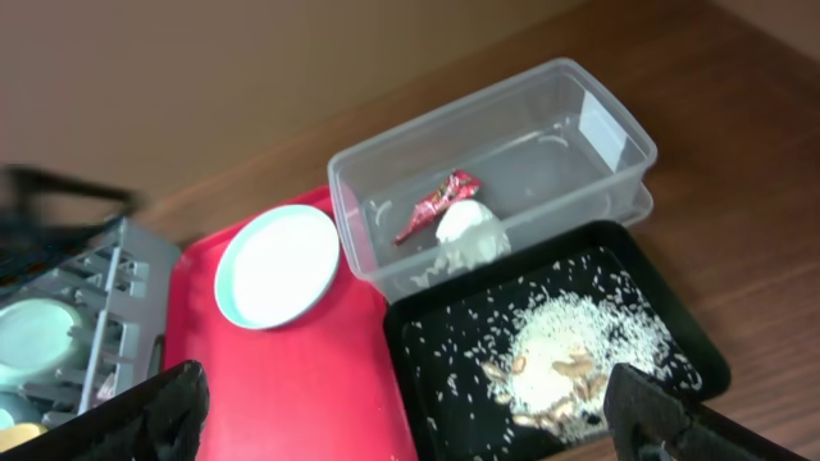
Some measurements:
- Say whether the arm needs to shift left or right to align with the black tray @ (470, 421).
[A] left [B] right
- B
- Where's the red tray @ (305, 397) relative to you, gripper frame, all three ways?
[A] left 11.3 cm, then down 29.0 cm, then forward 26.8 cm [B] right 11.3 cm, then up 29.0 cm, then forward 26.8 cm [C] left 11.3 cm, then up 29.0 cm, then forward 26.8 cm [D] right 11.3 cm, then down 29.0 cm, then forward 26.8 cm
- A
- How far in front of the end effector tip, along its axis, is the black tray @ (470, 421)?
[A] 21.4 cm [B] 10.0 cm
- A
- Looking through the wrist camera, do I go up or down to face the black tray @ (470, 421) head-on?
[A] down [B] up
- A
